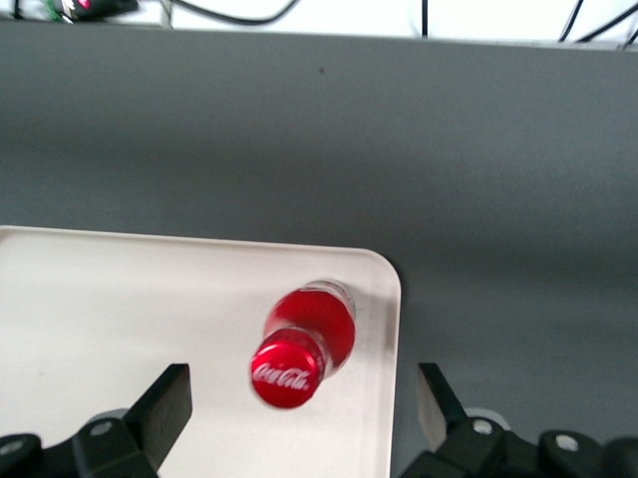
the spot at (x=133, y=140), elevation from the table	0.0 centimetres
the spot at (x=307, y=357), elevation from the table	18.2 centimetres
